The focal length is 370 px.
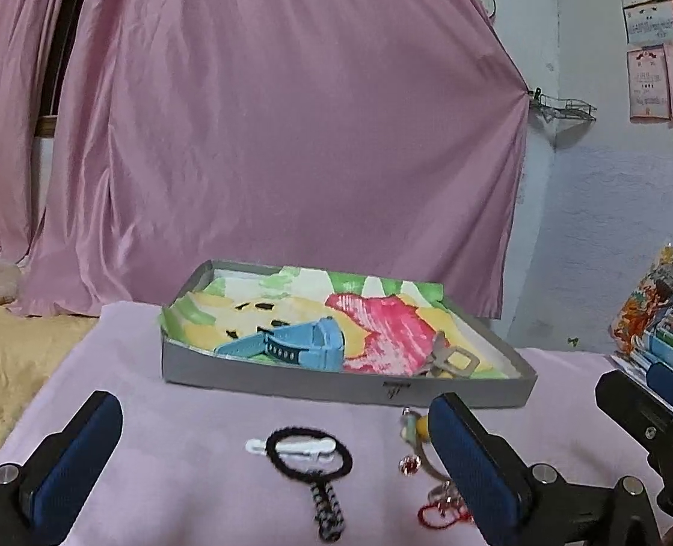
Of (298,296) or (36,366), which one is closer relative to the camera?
(298,296)

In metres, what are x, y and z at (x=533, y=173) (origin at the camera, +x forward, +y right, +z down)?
(1.329, 0.818, -0.408)

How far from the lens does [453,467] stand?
0.294 ft

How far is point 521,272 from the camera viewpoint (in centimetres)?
143.3

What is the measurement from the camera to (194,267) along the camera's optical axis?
96.6cm

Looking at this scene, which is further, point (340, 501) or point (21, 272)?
point (21, 272)

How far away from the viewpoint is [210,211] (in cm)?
99.0

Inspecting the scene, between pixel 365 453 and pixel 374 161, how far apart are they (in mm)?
1003

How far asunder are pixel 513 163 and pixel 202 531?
54.87 inches

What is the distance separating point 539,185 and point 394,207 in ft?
2.347

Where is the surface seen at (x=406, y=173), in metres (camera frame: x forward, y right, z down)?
(1.143, 0.230, -0.315)

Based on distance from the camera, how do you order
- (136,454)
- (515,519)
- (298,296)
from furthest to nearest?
(298,296) → (136,454) → (515,519)

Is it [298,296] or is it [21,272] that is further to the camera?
[21,272]

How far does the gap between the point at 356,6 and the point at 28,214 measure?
1359 mm

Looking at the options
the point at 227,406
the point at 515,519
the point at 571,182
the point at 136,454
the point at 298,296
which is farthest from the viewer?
the point at 571,182

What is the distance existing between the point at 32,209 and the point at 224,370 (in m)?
1.327

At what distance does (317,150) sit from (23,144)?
3.437 feet

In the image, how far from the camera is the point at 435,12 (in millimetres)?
993

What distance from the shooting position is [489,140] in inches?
45.95

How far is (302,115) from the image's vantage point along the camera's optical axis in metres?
1.032

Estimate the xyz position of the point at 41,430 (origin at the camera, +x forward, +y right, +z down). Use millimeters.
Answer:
(157, -176, 97)

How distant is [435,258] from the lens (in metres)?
1.182

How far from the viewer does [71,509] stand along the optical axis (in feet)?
0.179
